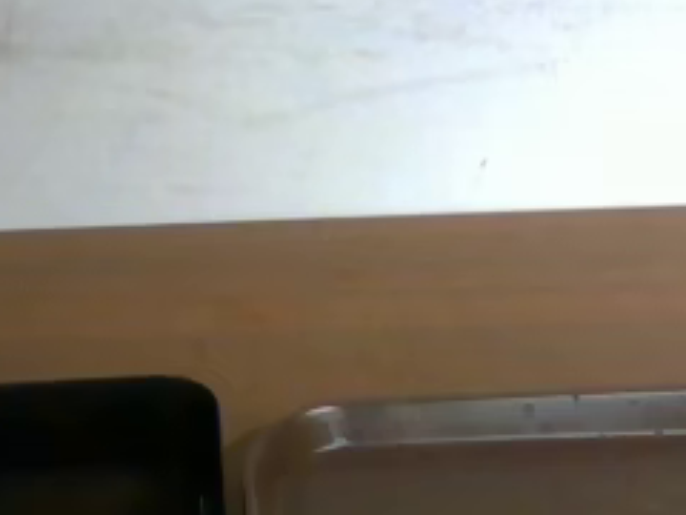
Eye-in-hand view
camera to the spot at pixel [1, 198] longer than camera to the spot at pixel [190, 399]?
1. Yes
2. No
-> 1.
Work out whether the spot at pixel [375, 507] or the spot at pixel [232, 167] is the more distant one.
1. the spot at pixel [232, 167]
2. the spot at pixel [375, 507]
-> 1.
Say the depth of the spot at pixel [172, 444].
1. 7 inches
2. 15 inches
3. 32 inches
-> 2.
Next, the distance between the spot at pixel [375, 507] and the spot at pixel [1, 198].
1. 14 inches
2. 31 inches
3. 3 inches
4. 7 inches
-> 1.
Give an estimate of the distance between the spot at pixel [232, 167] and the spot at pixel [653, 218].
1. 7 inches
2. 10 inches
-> 2.
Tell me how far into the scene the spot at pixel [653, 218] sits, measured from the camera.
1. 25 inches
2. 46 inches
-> 1.
